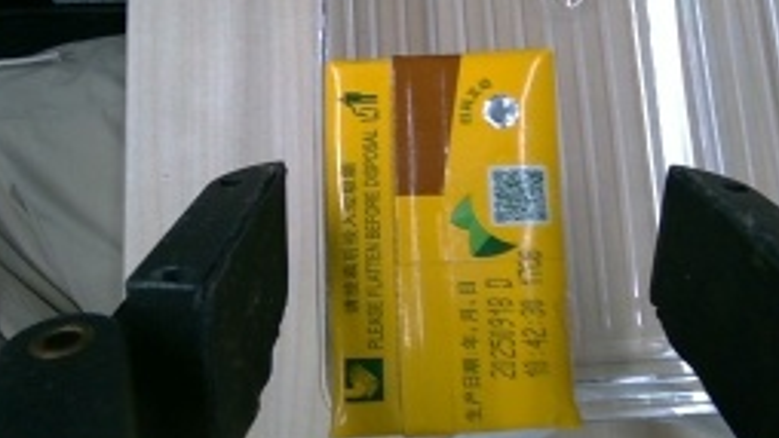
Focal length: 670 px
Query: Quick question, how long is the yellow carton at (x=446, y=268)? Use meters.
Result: 0.061 m
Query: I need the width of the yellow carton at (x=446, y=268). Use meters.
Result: 0.038 m
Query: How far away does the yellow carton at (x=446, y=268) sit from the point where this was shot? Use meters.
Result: 0.108 m
